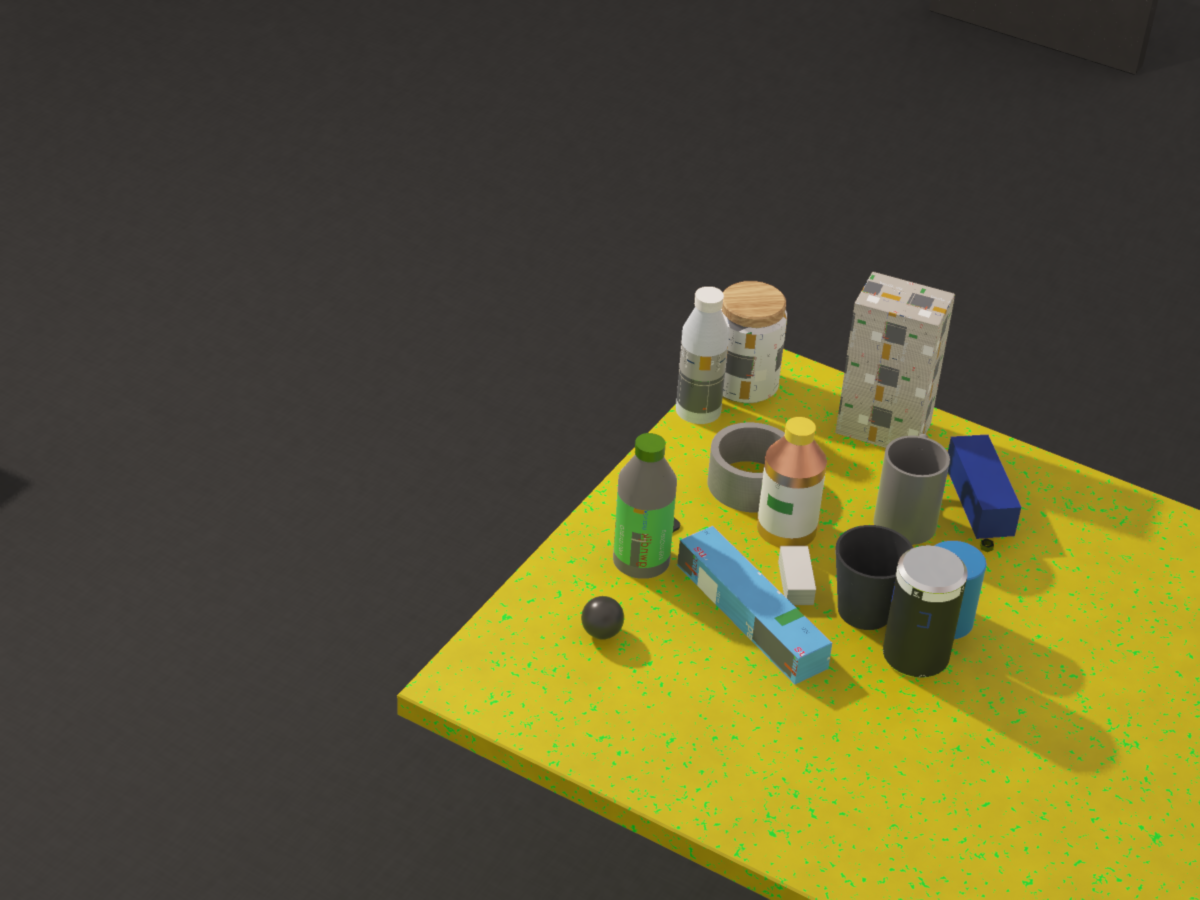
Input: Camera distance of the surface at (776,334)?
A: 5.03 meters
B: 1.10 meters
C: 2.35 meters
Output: C
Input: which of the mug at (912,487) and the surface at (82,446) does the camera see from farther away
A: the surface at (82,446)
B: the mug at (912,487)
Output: A
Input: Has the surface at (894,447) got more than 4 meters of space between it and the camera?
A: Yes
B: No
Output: B
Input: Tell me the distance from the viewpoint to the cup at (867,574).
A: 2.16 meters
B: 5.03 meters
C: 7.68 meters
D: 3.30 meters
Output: A
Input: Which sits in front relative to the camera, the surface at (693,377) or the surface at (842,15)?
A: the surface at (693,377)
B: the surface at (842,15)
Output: A
